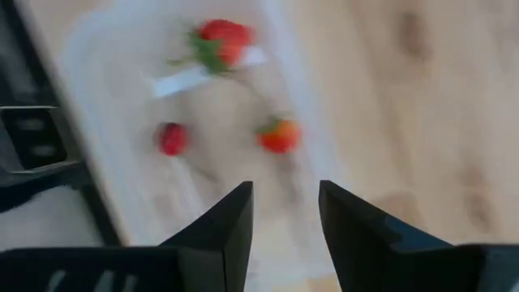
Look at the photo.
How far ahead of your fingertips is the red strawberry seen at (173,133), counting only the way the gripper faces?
3.2 in
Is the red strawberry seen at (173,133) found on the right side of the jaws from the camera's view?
no
